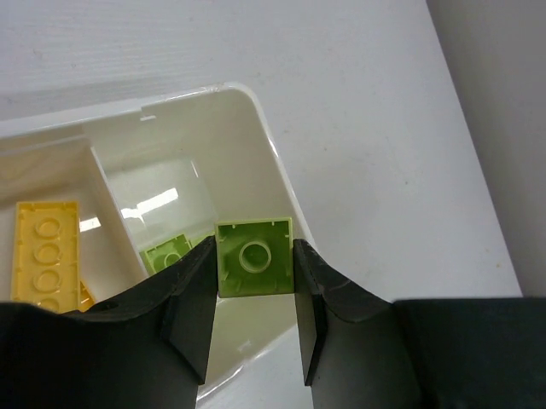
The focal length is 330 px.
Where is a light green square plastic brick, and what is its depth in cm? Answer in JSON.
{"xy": [253, 256], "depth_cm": 14.0}
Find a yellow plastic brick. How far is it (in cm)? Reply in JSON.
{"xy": [43, 256], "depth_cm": 18.6}
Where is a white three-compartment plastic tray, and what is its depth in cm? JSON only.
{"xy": [248, 163], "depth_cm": 21.0}
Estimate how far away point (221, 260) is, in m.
0.139
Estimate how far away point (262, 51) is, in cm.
31.5
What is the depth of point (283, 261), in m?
0.139
